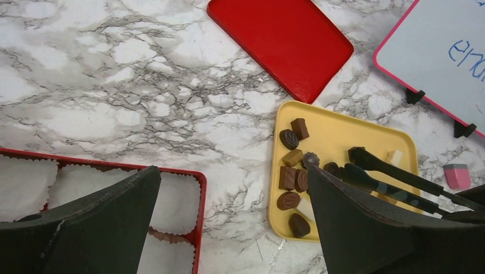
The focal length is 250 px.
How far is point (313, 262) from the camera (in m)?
0.369
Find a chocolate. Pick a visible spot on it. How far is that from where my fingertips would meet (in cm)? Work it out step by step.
Where the fingertips would meet: pixel (232, 171), depth ≈ 14.9 cm
Chocolate: pixel (287, 178), depth ≈ 37.2 cm
Ahead = object depth - fingertip depth = 37.2 - 14.9 = 22.3 cm
Right of the fingertips ≈ 7.2 cm
Down from the fingertips ≈ 3.9 cm
Distance = √(ahead² + right² + down²) = √(22.3² + 7.2² + 3.9²) = 23.8 cm
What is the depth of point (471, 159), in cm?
55.9
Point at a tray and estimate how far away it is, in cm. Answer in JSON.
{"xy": [343, 129], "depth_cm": 45.2}
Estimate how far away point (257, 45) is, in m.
0.436
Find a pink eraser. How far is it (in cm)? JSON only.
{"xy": [456, 175], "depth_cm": 49.8}
